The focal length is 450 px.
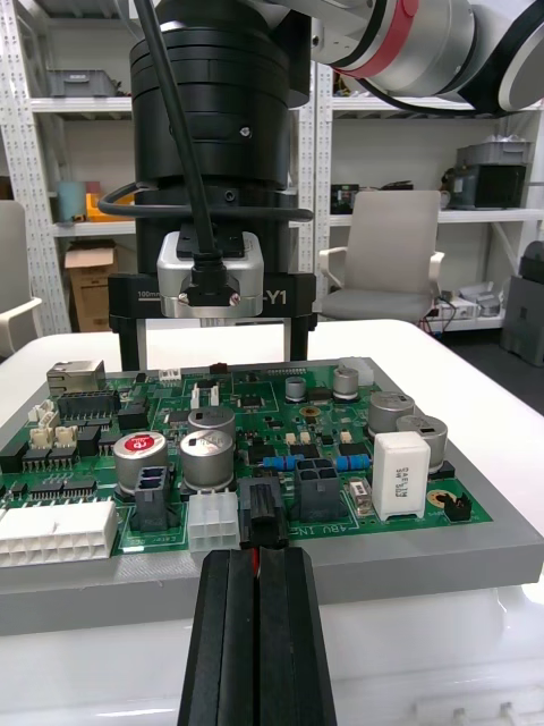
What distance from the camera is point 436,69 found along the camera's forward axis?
0.301 m

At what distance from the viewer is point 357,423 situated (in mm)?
194

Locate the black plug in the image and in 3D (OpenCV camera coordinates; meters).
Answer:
(263, 507), at (-0.001, 0.040, 0.122)

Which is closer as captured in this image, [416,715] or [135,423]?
[416,715]

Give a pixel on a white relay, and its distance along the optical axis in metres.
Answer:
[401,459], 0.130 metres

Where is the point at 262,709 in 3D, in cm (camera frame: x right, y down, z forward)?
(-0.1, 5.5, 7.0)

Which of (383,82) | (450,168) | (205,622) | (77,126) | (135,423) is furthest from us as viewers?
(450,168)

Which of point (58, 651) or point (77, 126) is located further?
point (77, 126)

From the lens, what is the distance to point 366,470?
0.159 metres

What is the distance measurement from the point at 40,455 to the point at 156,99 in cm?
18.1

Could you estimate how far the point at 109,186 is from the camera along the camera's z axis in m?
2.469

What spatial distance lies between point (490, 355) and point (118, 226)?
88.40 inches

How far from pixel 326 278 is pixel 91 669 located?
89.46 inches

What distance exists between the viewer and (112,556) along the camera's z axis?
12.5 centimetres

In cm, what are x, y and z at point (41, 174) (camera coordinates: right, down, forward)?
(-108.5, -89.8, 210.8)

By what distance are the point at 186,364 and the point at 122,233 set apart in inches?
72.50

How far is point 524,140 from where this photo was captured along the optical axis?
97.36 inches

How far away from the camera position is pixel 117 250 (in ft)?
7.999

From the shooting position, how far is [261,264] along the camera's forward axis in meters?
0.176

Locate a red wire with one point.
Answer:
(255, 559)
